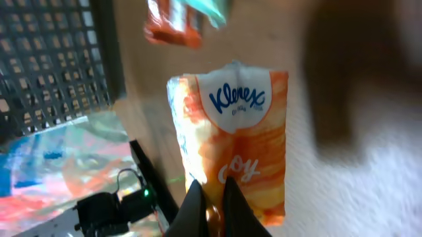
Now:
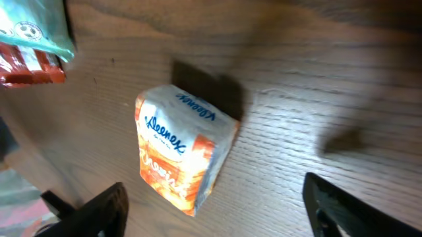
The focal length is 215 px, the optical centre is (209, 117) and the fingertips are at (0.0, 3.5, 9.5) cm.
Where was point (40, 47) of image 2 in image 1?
[197, 6]
